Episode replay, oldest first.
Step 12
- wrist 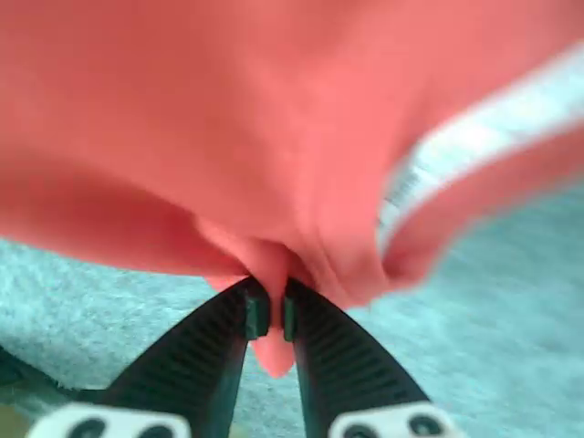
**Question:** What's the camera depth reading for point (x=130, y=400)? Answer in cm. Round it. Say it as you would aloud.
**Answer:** Eight centimetres

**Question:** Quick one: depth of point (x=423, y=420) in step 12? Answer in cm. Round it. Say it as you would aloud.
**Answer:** Seven centimetres

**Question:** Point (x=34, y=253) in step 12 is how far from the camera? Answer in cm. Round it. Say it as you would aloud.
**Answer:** Fifteen centimetres

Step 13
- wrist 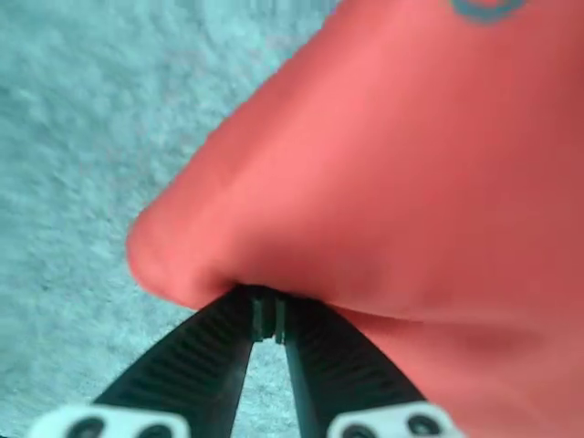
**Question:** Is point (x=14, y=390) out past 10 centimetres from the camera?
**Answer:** Yes

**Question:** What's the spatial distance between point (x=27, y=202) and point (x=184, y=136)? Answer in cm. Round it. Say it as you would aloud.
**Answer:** Six centimetres

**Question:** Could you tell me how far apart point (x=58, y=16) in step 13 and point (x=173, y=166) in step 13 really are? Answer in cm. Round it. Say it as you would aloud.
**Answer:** Four centimetres

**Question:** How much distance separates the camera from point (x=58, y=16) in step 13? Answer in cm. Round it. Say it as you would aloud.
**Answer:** Nine centimetres

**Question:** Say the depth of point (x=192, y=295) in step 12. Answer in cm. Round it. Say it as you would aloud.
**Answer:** Fifteen centimetres

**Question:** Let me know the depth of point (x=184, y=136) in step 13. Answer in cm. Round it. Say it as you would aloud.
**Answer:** Ten centimetres

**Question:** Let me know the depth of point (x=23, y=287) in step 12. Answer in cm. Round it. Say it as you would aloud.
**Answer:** Sixteen centimetres

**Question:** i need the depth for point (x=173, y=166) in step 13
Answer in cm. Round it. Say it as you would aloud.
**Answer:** Eleven centimetres

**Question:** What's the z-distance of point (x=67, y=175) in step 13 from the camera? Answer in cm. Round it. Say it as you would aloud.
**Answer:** Eleven centimetres

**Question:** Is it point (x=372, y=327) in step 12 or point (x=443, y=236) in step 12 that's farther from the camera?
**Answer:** Point (x=372, y=327) in step 12

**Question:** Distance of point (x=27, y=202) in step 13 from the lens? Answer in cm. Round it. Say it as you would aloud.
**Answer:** Twelve centimetres

